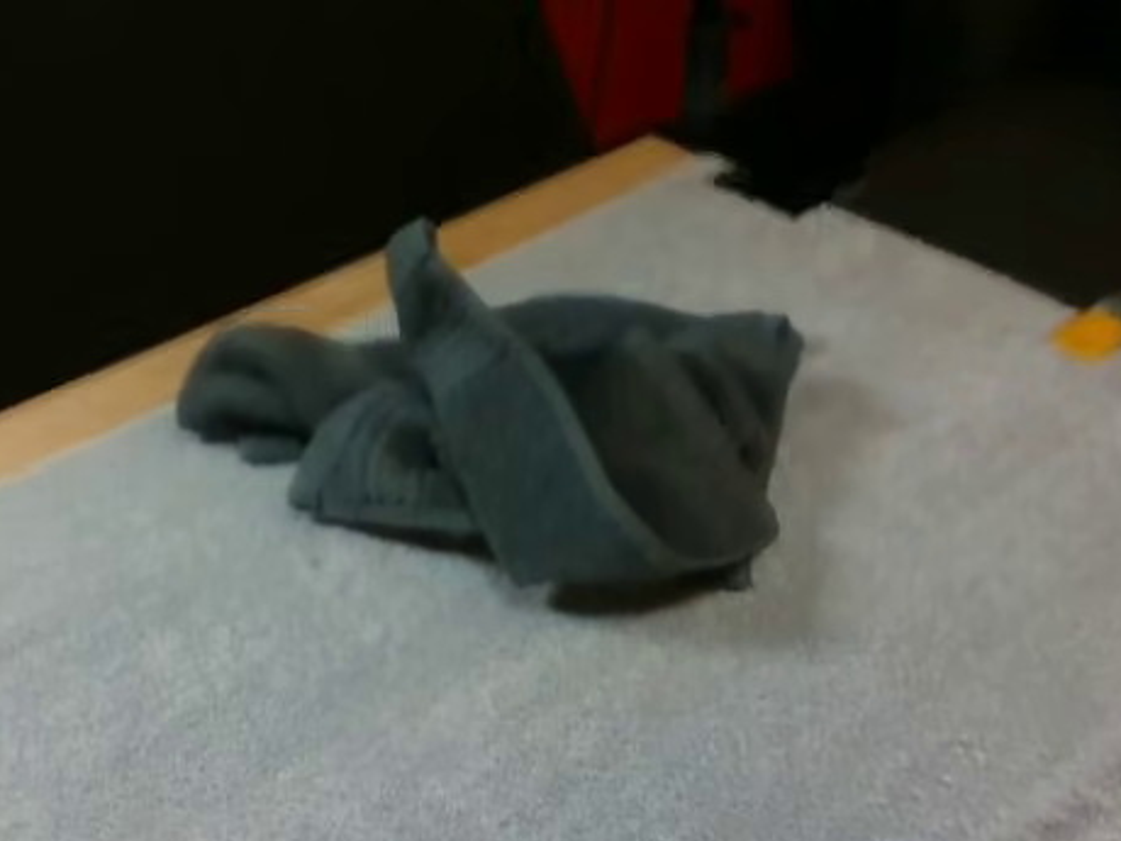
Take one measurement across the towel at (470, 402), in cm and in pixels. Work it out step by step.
Real size ~ 22.5 cm
Edges: (218, 336), (767, 481)
Apparent size = sqrt((767 - 218)**2 + (481 - 336)**2) = 568 px
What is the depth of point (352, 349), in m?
0.624
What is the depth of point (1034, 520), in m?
0.587
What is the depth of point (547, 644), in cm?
53.4
